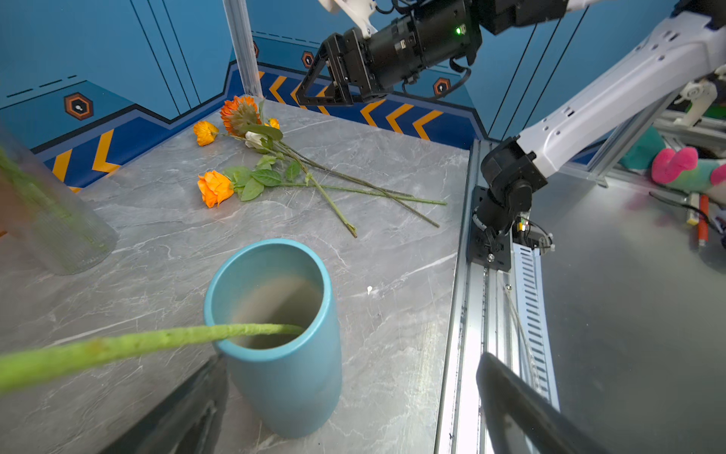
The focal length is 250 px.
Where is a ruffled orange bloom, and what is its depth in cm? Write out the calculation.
Location: (238, 112)
Edges: (224, 123), (257, 107)
Span in the image = sqrt((257 - 224)**2 + (123 - 107)**2) = 37 px
Real span ~ 8.4 cm
Depth = focal length * real span / span in the image = 250 * 8.4 / 37 = 56.8 cm
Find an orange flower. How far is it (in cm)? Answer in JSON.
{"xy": [215, 185], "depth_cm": 46.7}
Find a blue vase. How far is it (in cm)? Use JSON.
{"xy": [288, 377], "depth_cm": 14.6}
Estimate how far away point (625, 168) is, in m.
0.66
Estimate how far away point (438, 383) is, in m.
0.32
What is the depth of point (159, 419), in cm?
6.4
